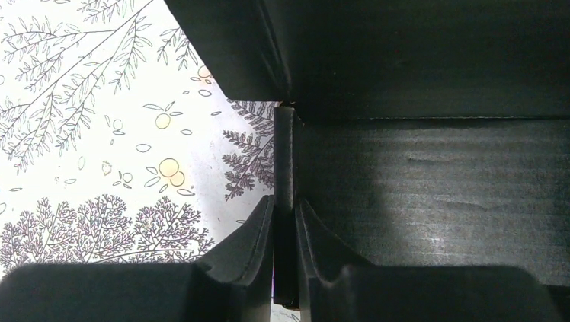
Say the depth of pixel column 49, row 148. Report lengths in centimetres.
Around 18.3 cm.
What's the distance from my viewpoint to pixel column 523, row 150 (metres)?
0.129 m or so.
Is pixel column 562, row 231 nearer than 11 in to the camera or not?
Yes
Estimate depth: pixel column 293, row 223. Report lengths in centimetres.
I'd estimate 13.2 cm.
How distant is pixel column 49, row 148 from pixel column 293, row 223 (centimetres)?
14.7 cm or so.
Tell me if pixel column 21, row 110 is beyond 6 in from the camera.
Yes
